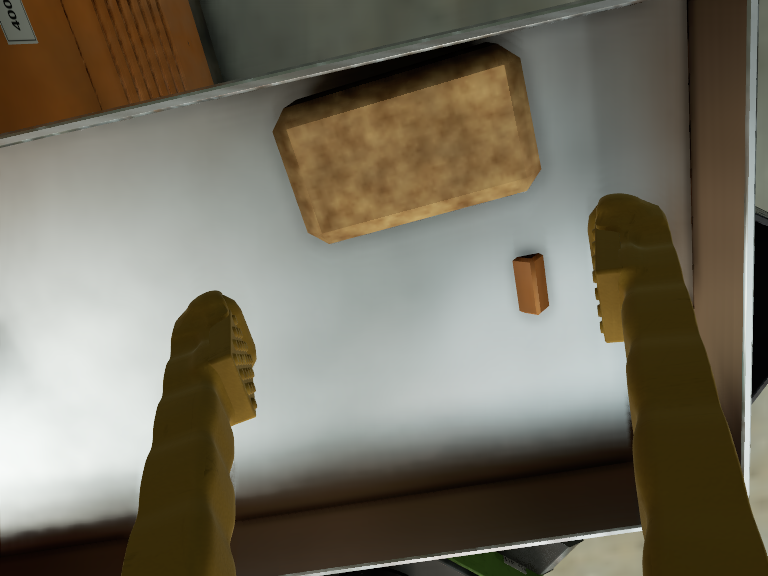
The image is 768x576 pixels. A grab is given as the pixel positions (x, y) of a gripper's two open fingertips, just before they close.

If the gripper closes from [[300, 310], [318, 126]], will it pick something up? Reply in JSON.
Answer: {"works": false, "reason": "finger_hits_object"}

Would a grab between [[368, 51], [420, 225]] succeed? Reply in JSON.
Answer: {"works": true}

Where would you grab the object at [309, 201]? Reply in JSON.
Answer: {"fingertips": [[380, 42], [430, 227]]}

